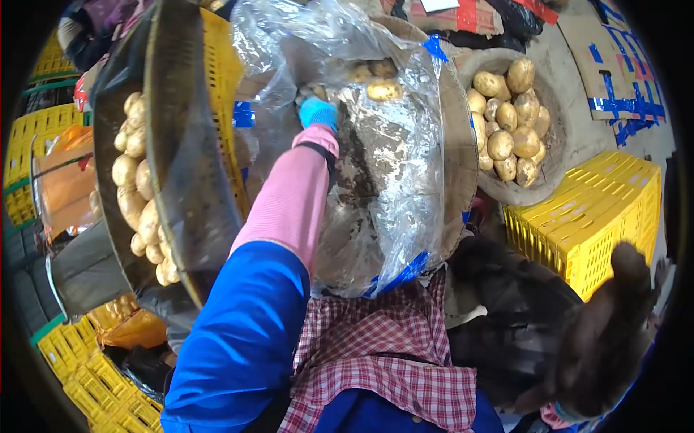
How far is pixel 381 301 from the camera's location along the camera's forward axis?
1.573 ft

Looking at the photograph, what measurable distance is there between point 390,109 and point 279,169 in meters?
0.33

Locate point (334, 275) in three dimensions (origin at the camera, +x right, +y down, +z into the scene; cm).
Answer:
(-1.3, 12.2, 38.6)

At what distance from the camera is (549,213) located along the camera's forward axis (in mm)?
328

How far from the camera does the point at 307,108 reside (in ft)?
1.51

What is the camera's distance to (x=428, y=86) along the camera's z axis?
29.6 centimetres

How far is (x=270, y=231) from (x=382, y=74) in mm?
422

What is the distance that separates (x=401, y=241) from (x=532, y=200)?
0.36 meters

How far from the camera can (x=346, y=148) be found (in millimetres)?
560

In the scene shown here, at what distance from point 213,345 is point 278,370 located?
0.06 m

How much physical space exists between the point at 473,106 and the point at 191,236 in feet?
1.90

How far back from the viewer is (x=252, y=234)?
226mm

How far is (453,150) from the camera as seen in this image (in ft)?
1.16

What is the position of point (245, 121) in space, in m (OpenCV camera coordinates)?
(-0.168, -0.152, 0.344)

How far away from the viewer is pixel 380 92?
451 millimetres

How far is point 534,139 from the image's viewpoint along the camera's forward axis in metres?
0.34

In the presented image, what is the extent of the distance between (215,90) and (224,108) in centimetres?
4.3

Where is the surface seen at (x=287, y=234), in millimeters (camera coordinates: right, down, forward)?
(-57, 28, 228)
